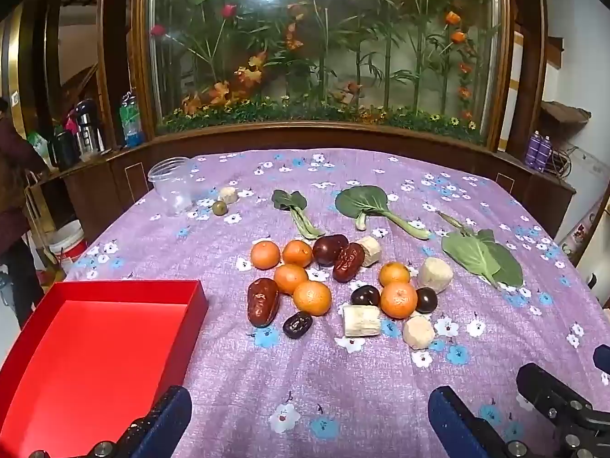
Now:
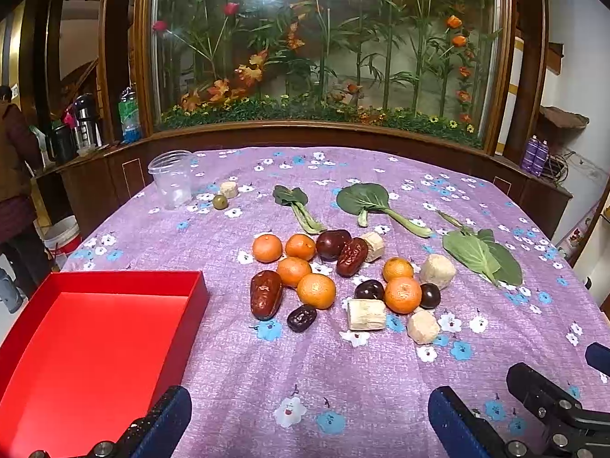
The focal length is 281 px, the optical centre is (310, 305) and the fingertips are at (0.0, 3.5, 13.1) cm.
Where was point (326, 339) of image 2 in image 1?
[321, 346]
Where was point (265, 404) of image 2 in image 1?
[261, 410]
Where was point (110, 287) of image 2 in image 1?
[112, 295]
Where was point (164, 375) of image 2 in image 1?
[163, 381]
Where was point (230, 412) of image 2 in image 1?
[227, 417]
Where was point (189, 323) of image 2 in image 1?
[188, 331]
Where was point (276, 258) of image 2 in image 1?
[273, 264]
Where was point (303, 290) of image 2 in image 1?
[298, 297]
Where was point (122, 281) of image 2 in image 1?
[124, 290]
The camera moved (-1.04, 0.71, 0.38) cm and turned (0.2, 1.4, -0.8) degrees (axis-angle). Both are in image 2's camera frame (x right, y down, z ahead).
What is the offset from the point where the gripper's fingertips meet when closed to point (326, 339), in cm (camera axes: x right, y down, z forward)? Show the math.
Same point in image 1: (321, 346)
Lens distortion: too large to triangulate
Estimated depth ≈ 23.8 cm
Right of the camera = (x − centre x) × depth / focal length = (326 − 310) × 23.8 / 281 = 1.4 cm
Down from the camera = (y − centre y) × depth / focal length = (339 − 305) × 23.8 / 281 = 2.9 cm
From the fingertips = (right, down, depth) − fingertips = (1.4, 2.9, 23.8) − (0.0, 3.5, 13.1) = (1.4, -0.6, 10.7) cm
Between the fingers? no
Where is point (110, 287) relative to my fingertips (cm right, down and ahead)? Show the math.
Same point in image 1: (112, 295)
Lens distortion: too large to triangulate
Estimated depth ≈ 26.0 cm
Right of the camera ≈ -22.8 cm
Down from the camera ≈ -2.1 cm
From the fingertips = (right, down, depth) − fingertips = (-22.8, -2.1, 26.0) − (0.0, 3.5, 13.1) = (-22.8, -5.6, 12.9) cm
Between the fingers? no
